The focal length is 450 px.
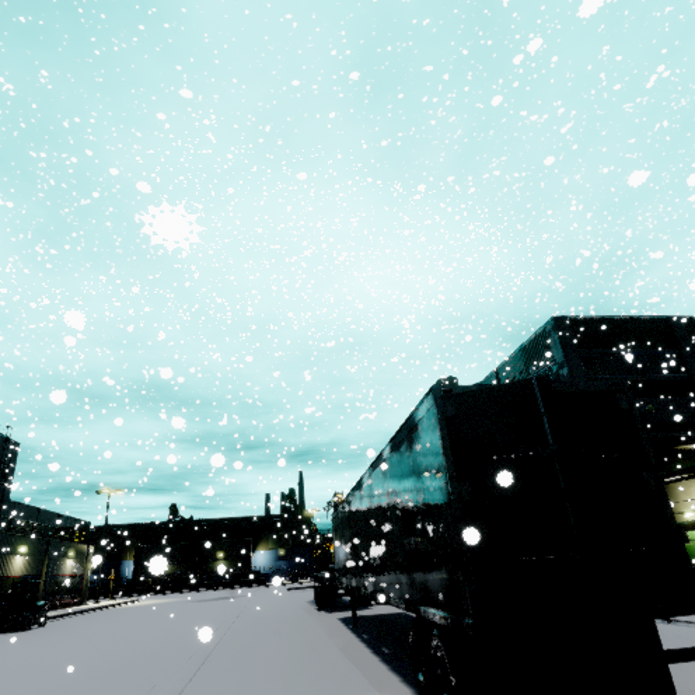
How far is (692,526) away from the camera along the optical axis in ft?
62.1

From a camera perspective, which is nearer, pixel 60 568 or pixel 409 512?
pixel 409 512

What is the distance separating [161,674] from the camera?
26.8ft

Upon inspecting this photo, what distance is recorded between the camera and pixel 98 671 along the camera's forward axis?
8870 mm

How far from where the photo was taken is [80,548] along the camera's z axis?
120ft

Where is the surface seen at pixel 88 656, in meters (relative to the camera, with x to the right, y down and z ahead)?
(-6.90, 8.29, 10.97)

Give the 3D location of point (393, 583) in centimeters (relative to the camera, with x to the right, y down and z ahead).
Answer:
(85, 451, 813)

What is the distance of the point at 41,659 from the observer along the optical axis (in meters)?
11.0

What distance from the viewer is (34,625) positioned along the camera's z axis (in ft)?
71.9

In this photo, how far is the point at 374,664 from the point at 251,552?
63.4 metres

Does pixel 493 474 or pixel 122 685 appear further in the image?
pixel 122 685

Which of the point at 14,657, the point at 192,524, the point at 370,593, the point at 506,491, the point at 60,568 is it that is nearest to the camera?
the point at 506,491

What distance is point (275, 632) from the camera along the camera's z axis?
10.9 m

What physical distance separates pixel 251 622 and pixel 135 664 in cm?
482

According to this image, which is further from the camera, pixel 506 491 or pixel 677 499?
pixel 677 499

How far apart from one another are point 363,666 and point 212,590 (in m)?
56.7

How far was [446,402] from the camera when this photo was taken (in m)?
5.72

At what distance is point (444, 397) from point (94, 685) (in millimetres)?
8387

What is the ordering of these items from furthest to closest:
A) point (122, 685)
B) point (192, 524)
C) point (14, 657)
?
point (192, 524)
point (14, 657)
point (122, 685)

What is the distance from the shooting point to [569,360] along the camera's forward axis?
90.2 feet

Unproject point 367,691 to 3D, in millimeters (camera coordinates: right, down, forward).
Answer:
(245, 4283, 5196)

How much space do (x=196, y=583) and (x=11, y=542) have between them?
38.9m

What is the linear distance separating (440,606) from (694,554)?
25526 millimetres
